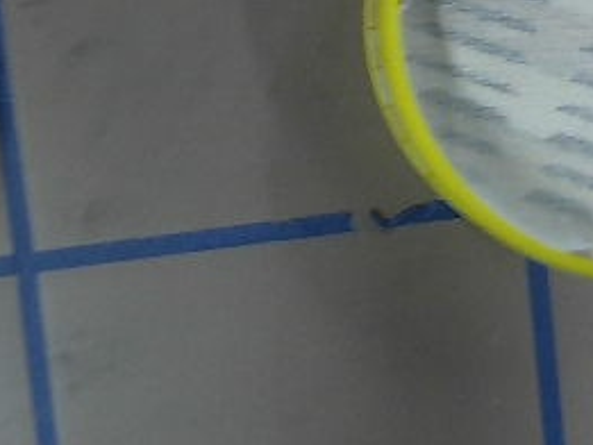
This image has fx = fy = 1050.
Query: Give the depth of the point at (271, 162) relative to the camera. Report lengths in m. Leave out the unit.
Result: 0.476
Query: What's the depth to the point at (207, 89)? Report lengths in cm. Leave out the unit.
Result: 46.9
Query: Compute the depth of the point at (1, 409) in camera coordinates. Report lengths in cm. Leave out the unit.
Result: 49.0
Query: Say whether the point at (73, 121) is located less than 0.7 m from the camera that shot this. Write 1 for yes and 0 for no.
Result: 1
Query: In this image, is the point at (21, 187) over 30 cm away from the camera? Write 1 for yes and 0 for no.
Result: 1
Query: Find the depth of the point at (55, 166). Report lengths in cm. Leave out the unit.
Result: 47.1
